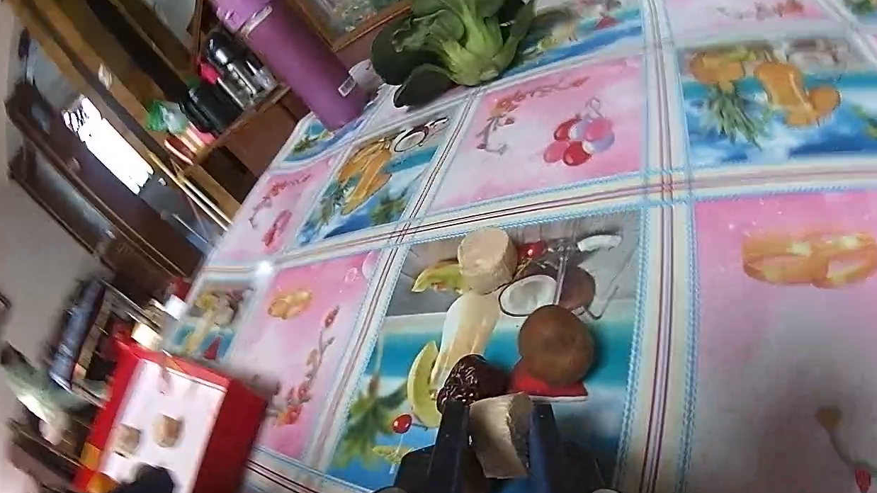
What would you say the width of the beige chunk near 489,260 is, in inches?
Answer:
0.9 in
